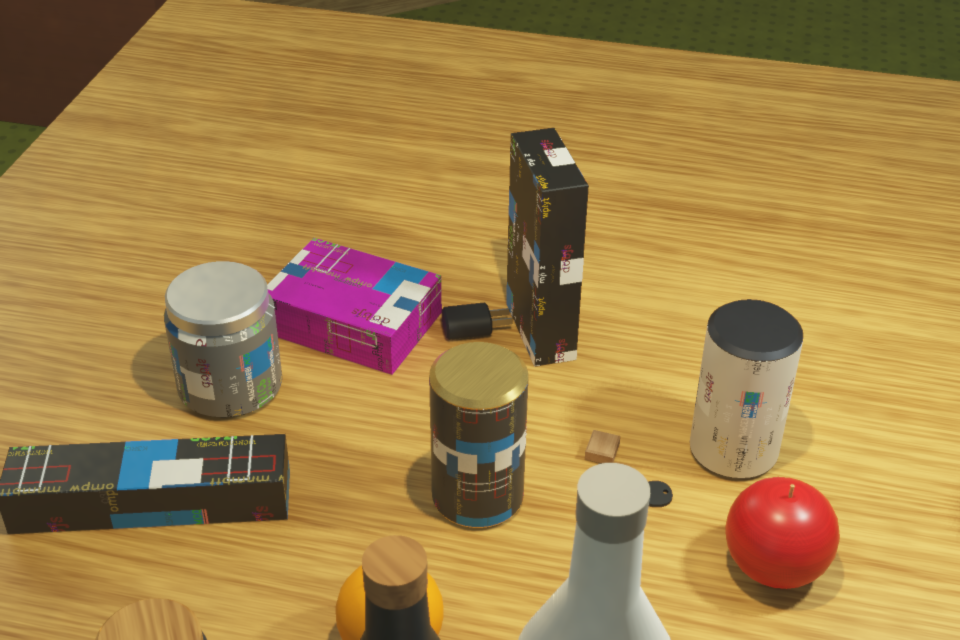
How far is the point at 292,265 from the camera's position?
109.2cm

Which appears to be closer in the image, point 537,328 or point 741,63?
point 537,328

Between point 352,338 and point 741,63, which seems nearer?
point 352,338

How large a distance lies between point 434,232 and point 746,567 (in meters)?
0.469

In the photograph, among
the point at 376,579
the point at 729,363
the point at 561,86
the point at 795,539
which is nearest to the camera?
the point at 376,579

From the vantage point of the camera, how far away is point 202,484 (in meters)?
0.900

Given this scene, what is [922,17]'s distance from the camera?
3245 mm

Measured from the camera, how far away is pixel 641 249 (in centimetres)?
118.3

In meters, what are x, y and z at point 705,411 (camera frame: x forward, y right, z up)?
(0.939, 0.161, -0.065)

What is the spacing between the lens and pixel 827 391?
1.037 metres

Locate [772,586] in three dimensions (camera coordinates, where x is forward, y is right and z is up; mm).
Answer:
(866, 193, -176)

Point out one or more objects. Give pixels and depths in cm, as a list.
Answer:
- can (745, 387): 90.2 cm

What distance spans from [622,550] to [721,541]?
1.280ft

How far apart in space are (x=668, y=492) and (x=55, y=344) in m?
0.511

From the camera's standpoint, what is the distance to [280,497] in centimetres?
91.3

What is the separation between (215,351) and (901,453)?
51.6 cm

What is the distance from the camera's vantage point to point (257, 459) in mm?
919

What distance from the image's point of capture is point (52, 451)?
923 millimetres
